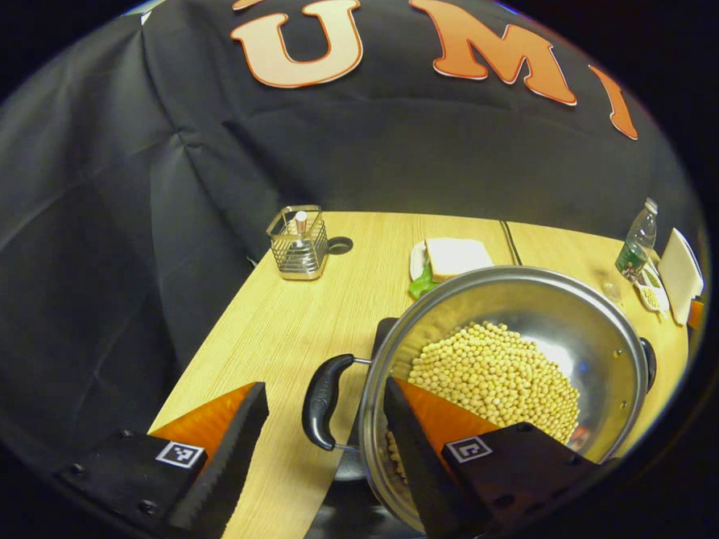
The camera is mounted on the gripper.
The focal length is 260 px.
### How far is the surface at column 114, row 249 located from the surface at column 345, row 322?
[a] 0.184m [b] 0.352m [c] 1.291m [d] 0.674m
d

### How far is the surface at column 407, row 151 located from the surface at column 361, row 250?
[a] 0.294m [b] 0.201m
a

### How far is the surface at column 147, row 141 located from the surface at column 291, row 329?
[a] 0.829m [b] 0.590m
a

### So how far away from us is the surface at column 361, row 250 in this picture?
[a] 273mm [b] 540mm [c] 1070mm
b

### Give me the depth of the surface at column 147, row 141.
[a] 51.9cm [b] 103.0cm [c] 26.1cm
a

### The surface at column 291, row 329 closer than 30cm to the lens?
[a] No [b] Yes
a

